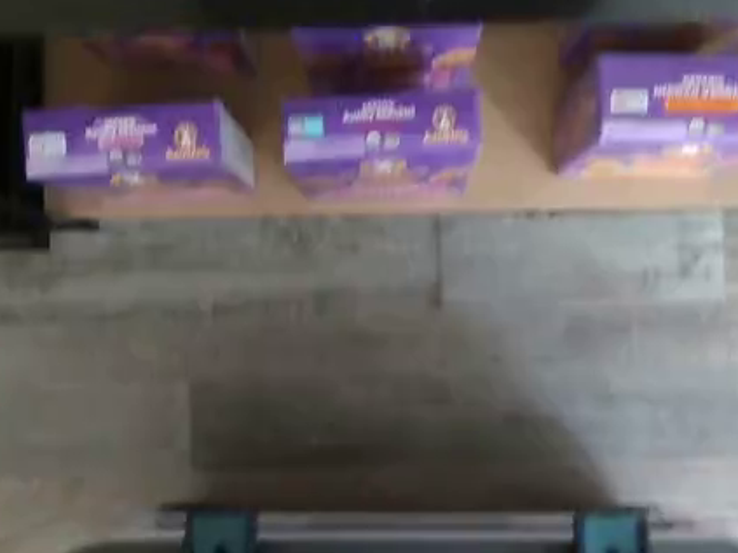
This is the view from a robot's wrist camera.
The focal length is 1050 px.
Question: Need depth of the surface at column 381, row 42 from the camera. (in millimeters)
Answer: It's 772 mm away.

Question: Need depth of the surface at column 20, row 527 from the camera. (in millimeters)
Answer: It's 1008 mm away.

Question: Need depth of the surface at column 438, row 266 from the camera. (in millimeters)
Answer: It's 1002 mm away.

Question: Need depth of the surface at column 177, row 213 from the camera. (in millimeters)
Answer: It's 944 mm away.

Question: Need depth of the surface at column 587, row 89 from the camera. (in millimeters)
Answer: It's 770 mm away.

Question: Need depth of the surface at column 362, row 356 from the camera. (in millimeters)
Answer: It's 1001 mm away.

